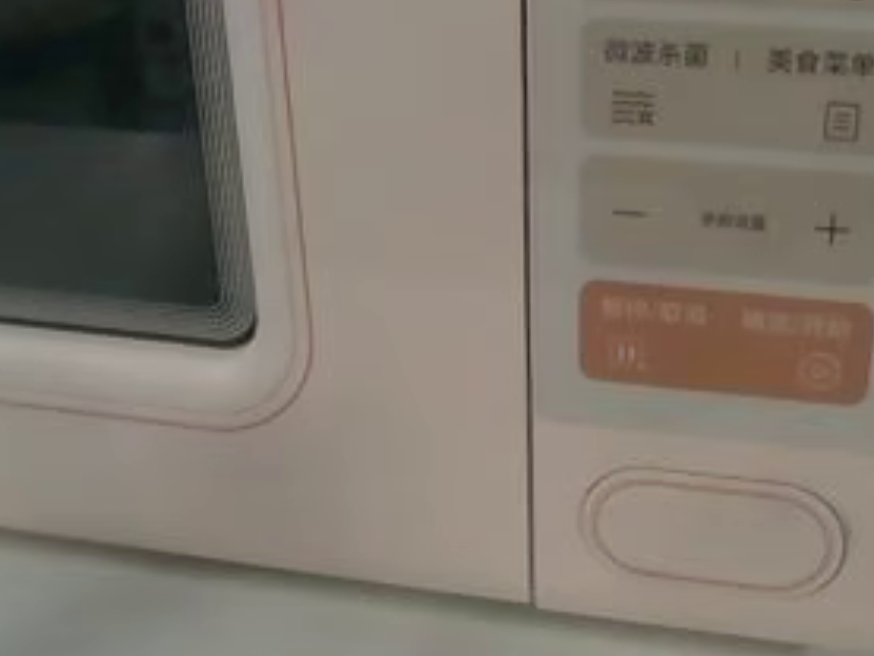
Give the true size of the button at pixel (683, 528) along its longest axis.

Roughly 56 millimeters

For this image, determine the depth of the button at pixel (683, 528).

Roughly 270 millimeters

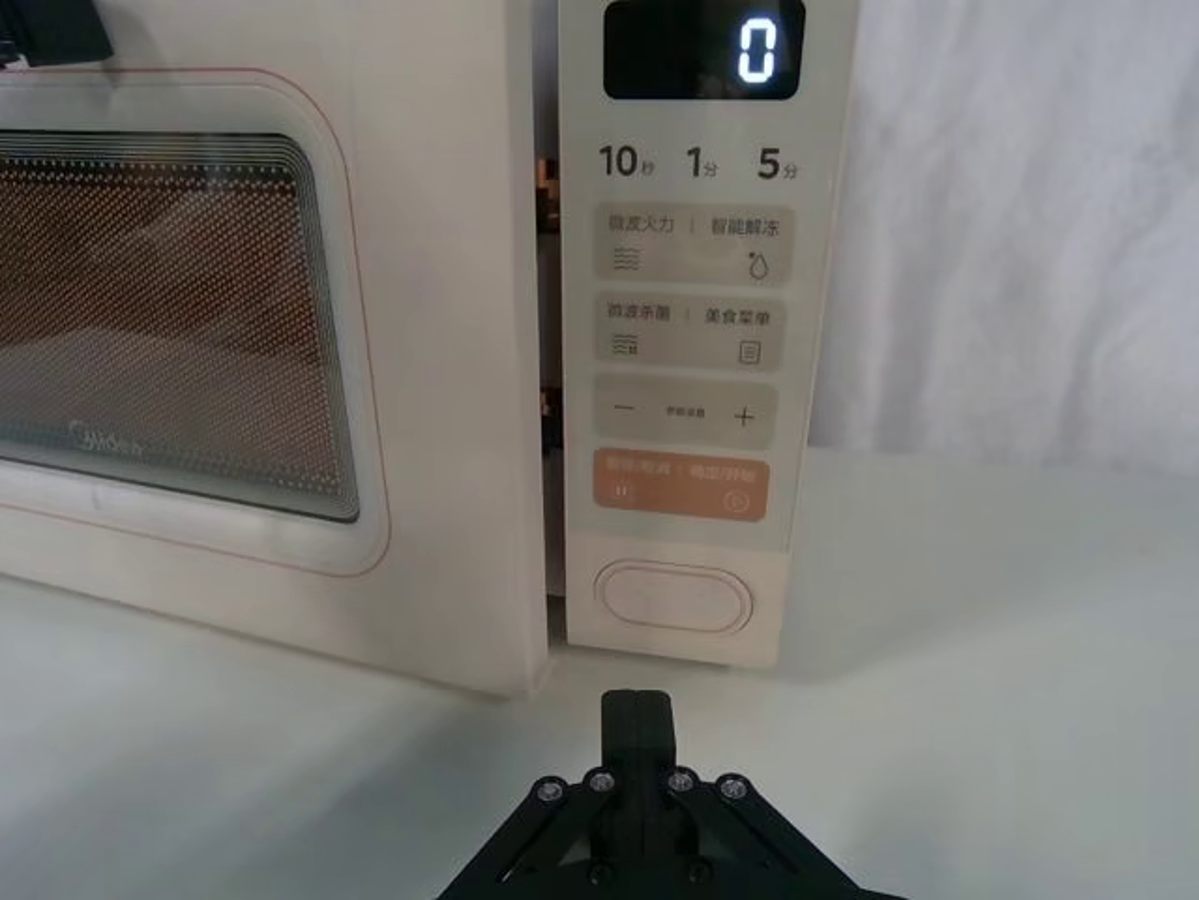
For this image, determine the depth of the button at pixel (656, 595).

Roughly 269 millimeters

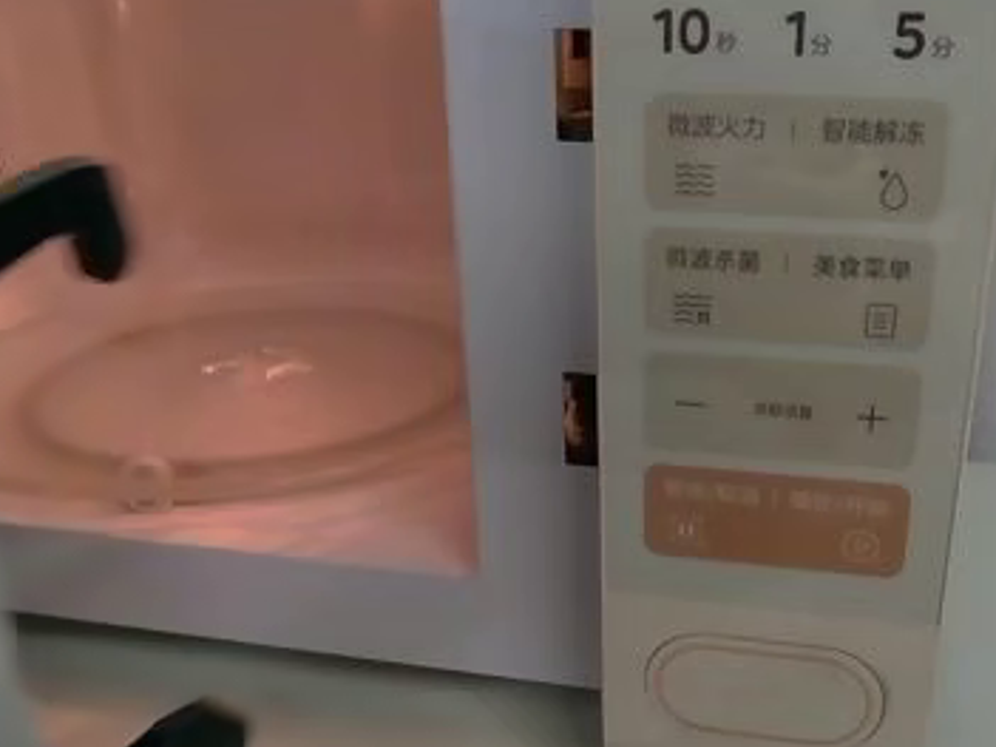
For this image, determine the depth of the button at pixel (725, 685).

Roughly 270 millimeters

